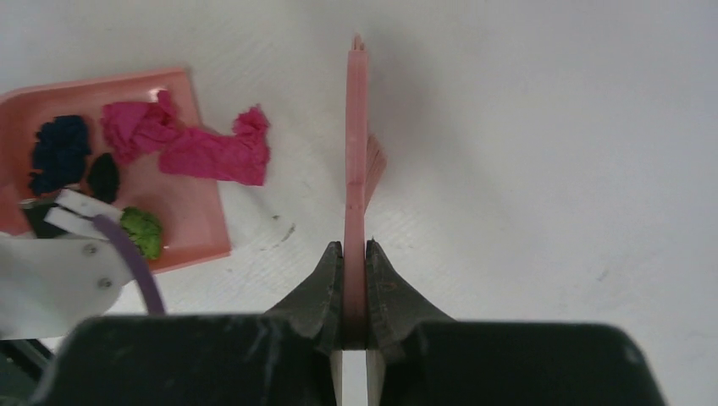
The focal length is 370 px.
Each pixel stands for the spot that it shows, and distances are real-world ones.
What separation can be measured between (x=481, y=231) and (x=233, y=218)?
0.199 m

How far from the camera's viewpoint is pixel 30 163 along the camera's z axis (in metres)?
0.267

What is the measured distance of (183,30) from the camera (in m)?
0.262

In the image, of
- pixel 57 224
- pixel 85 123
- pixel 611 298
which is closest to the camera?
pixel 57 224

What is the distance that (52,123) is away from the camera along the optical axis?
0.266 metres

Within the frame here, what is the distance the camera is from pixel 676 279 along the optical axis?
0.301 m

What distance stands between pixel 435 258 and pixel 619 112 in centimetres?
17.8

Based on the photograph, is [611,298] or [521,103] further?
[611,298]

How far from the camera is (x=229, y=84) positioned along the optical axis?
0.269m

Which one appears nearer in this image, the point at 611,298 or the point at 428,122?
the point at 428,122

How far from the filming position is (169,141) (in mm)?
272

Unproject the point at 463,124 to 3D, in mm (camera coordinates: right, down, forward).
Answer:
(82, -59, 274)

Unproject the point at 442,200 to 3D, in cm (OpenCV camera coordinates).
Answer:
(6.8, -0.1, 28.6)

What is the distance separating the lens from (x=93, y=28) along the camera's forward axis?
0.263m

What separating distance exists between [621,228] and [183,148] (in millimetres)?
352

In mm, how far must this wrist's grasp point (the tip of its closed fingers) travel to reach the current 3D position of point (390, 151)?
144

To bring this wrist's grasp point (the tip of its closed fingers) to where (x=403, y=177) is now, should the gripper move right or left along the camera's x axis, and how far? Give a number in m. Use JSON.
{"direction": "right", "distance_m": 0.038}

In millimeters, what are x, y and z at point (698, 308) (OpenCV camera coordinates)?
(295, 92, 307)

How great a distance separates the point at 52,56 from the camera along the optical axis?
0.267 metres

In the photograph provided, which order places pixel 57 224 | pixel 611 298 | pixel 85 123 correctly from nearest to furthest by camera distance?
pixel 57 224
pixel 85 123
pixel 611 298

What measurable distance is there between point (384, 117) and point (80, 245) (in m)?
0.202

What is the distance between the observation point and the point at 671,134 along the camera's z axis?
10.85 inches

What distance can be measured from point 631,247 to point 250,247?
1.026 ft

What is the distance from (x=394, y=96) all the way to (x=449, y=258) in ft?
0.445

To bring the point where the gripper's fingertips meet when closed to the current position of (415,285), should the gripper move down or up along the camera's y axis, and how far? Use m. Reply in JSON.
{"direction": "down", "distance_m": 0.051}

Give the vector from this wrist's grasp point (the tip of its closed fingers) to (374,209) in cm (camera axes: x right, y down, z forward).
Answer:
(1.6, -1.2, 13.8)
